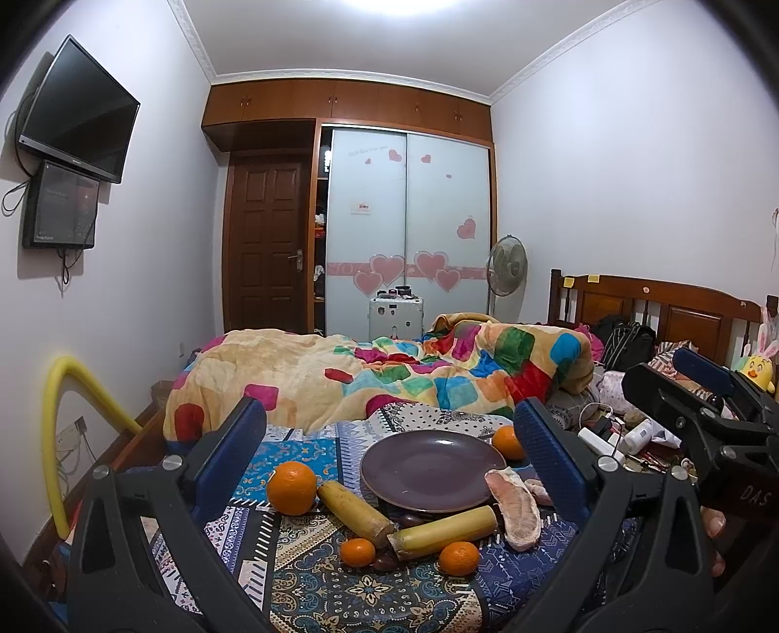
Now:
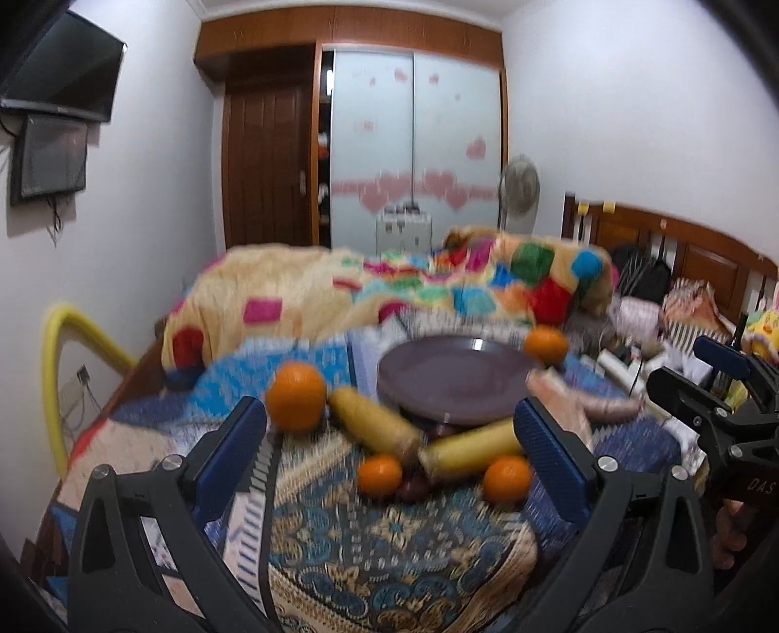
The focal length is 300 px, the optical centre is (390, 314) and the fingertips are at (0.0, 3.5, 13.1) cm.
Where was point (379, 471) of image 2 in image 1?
[357, 548]
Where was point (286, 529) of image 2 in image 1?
[283, 587]
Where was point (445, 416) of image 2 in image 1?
[414, 507]
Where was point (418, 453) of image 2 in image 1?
[388, 538]
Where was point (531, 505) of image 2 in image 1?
[479, 577]
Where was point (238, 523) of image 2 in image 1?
[245, 581]
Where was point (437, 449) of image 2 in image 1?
[404, 535]
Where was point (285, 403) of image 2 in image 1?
[282, 494]
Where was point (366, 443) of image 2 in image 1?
[348, 527]
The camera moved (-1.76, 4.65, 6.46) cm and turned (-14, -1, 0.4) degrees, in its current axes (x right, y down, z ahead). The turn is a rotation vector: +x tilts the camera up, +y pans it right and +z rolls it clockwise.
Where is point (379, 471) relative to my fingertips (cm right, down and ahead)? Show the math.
Same point in image 1: (357, 548)
Lens distortion: too large to triangulate
Depth ~ 19.2 cm
Right of the camera ~ -0.8 cm
Down from the camera ~ 11.2 cm
From the fingertips = (right, down, depth) - fingertips = (-0.8, 11.2, 19.2) - (0.0, 3.5, 13.1) = (-0.8, 7.7, 6.1) cm
Would the fingertips close on that exact spot? no
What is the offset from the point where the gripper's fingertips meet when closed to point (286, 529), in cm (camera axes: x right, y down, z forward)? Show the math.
Same point in image 1: (283, 587)
Lens distortion: too large to triangulate
Depth ~ 15.8 cm
Right of the camera ~ -7.2 cm
Down from the camera ~ 14.8 cm
From the fingertips = (right, down, depth) - fingertips = (-7.2, 14.8, 15.8) - (0.0, 3.5, 13.1) = (-7.2, 11.3, 2.7) cm
Would the fingertips close on that exact spot? no
